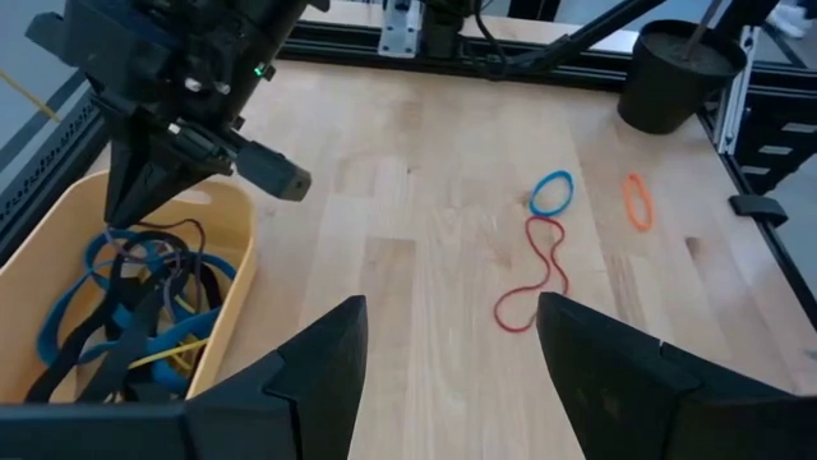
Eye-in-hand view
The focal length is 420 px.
**gap between jaw tips and the yellow bin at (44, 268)? Round it.**
33 cm

